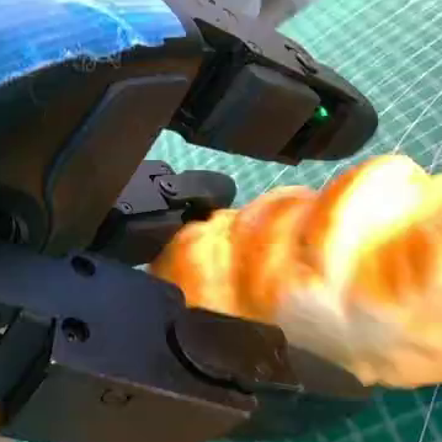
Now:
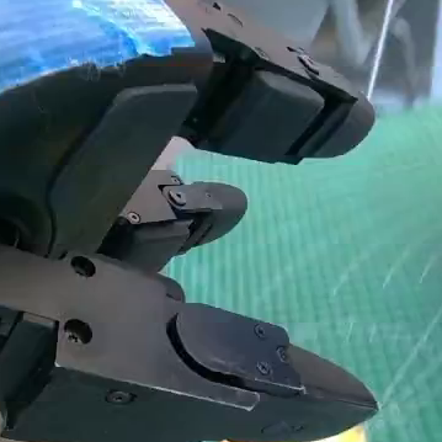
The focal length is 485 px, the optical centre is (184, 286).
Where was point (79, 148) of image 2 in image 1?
on the gripper
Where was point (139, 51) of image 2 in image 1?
moved
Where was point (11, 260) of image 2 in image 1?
on the gripper
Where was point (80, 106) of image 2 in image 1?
on the gripper
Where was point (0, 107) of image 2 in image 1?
on the gripper
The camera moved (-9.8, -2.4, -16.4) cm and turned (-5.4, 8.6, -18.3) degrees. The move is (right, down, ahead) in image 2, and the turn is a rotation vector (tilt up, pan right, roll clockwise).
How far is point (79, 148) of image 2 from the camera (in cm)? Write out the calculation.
In image 1: it moves with the camera, so can't triangulate
Depth ~ 6.5 cm
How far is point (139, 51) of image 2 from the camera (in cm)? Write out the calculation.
In image 1: it moved, so can't triangulate
Depth ~ 6.2 cm
